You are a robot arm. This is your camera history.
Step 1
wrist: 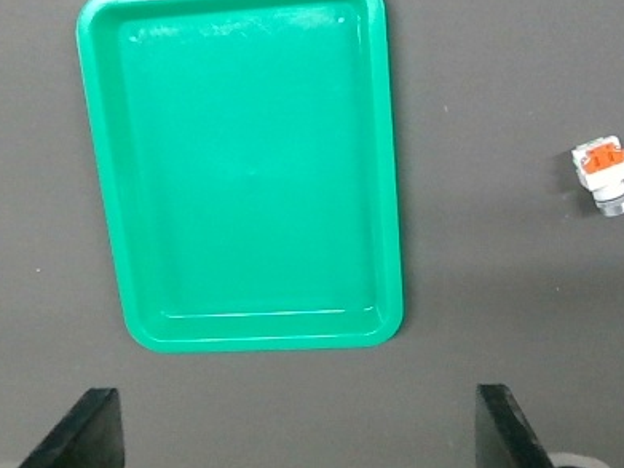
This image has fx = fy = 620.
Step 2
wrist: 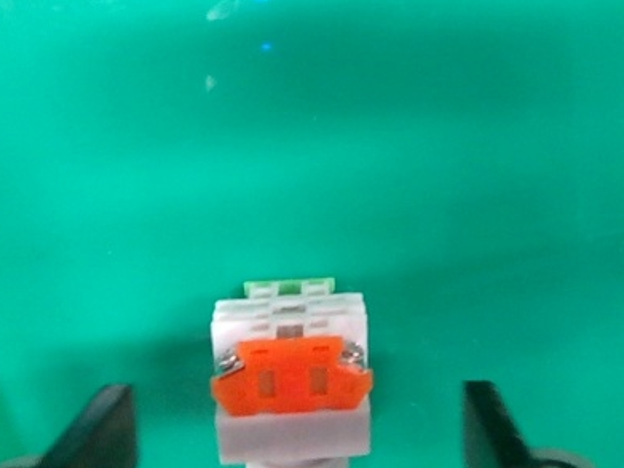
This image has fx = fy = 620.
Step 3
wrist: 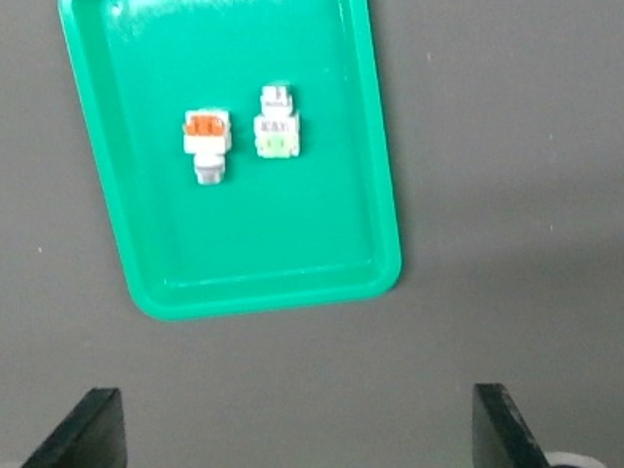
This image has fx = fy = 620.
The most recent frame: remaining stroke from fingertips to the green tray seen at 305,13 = 40.0 cm
